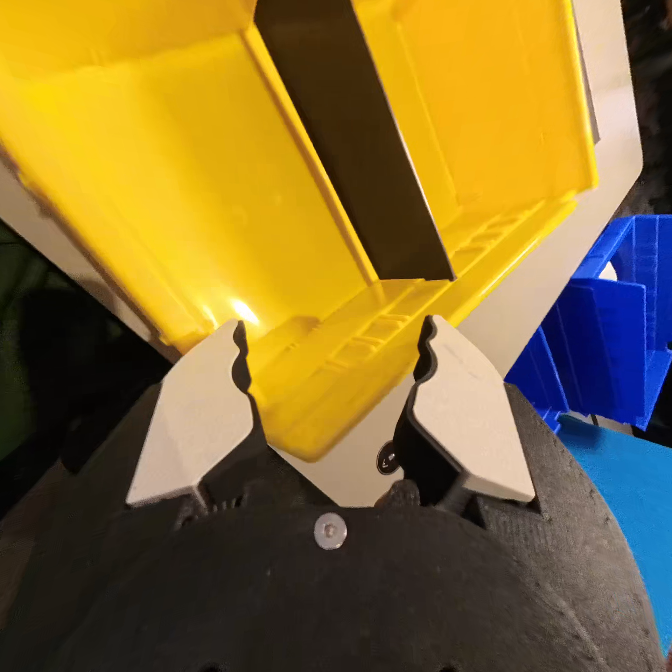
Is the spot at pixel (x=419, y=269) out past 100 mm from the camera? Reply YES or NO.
YES
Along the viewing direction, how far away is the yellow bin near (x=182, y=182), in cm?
Approximately 16.3 cm
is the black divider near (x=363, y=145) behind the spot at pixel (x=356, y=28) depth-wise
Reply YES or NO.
YES
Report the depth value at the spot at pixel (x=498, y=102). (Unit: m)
Approximately 0.213 m
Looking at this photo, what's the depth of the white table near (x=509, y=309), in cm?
Approximately 35.0 cm
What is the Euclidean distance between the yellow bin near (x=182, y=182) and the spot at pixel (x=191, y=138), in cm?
Approximately 2.6 cm
